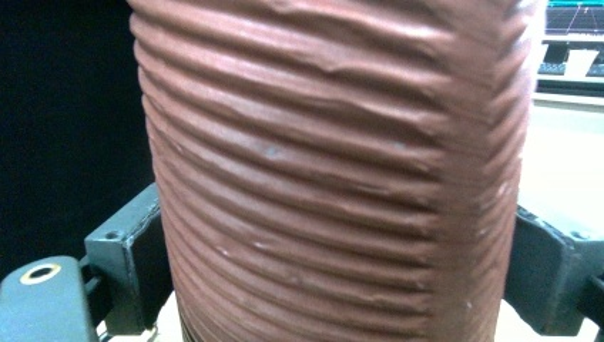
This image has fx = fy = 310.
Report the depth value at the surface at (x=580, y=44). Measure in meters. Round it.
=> 1.24 m
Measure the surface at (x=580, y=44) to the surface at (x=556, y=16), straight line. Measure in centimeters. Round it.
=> 18 cm
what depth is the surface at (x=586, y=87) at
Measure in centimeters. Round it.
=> 79 cm
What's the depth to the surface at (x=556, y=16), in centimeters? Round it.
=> 132 cm
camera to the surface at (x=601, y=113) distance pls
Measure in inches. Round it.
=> 42 in
